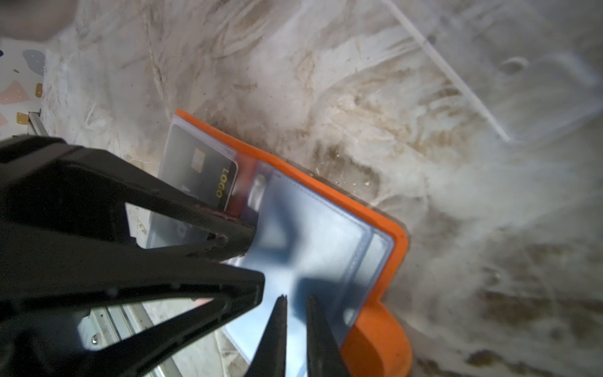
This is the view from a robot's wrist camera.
Which is closer: point (490,248), the sleeve at (319,235)?
=> Point (490,248)
Determine whether the card holder at (378,339) is positioned at a distance of less than 3.3 cm from the camera. True or false?
=> False
Point (303,69) — depth (cm)?
=> About 10.3 cm
Which one is more in the foreground, point (270,163) or point (379,38)?
=> Point (379,38)
What's the camera's distance to point (513,142) (cm)?
=> About 6.6 cm
What's the camera depth reading for point (447,100) (cm)?
=> About 7.4 cm
Please tell me the depth of point (323,208) as seen from the camera. In cm, please.
=> About 9.3 cm
dist the card holder at (378,339) to the sleeve at (319,235) (cm)?
=> About 4.3 cm
